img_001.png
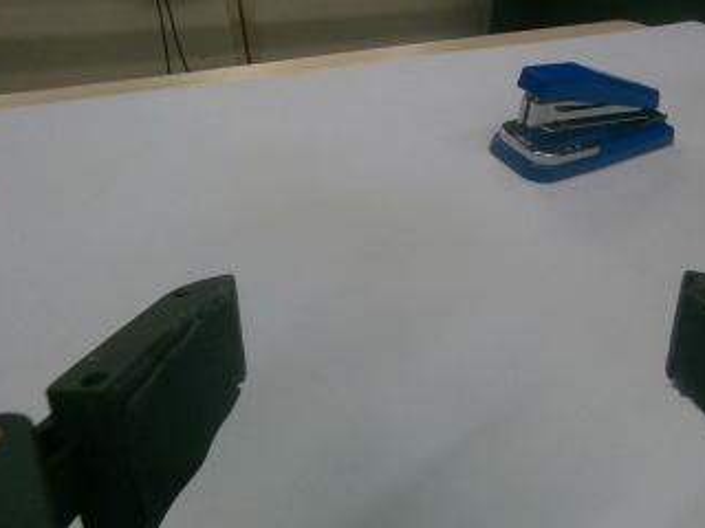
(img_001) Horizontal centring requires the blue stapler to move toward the left.
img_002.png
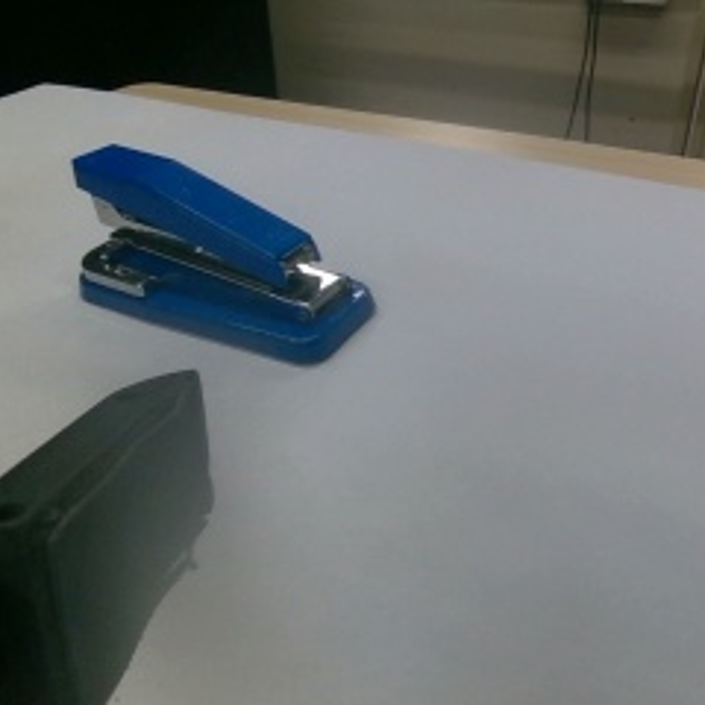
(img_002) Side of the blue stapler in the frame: left.
